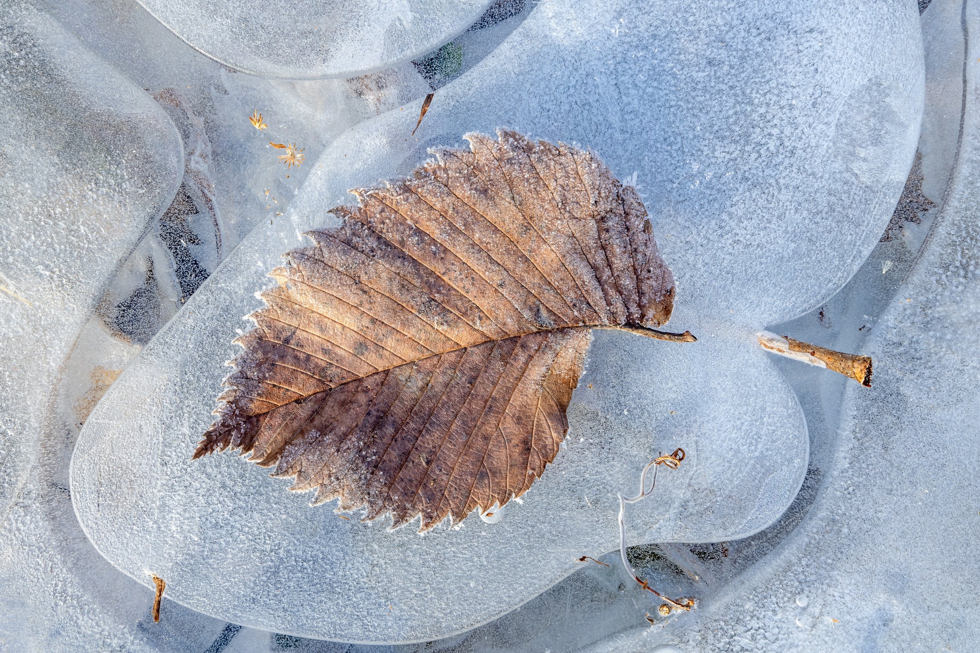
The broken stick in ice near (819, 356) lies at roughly 0.114 m from the camera.
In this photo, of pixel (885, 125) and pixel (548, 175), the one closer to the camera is pixel (548, 175).
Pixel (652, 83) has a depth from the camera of 0.119 m.
